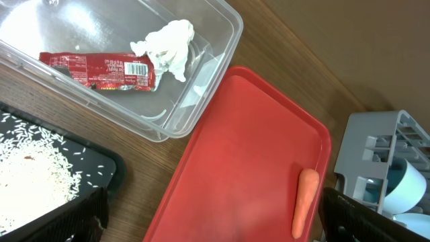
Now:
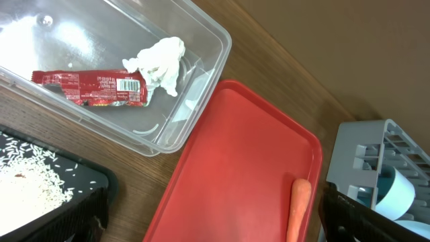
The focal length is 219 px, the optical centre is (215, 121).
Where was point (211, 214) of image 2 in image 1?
[217, 201]
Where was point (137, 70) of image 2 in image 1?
[145, 53]
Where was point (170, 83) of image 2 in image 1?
[178, 68]
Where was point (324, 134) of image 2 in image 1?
[334, 124]
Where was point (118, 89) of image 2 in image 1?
[126, 72]
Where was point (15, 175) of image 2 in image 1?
[25, 157]
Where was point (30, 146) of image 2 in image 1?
[38, 128]
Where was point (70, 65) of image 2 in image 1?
[77, 47]
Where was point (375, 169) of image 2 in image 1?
[385, 161]
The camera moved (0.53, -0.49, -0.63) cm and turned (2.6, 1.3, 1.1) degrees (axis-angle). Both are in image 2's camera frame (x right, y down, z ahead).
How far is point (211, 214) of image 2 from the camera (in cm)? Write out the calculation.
Same point in image 1: (217, 201)
Lens distortion: small
Without the rotation = (217, 201) rotated by (-2.6, -1.3, -1.1) degrees = (214, 212)
Parallax in x = 214 - 211 = 3 px, too small to triangulate
Depth by eye: about 35.7 cm
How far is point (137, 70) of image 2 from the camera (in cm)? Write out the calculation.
Same point in image 1: (145, 53)
Lens distortion: small
Without the rotation = (145, 53) rotated by (-2.6, -1.3, -1.1) degrees = (139, 65)
Parallax in y = 65 - 70 = -5 px, too small to triangulate
Depth by eye: about 31.1 cm
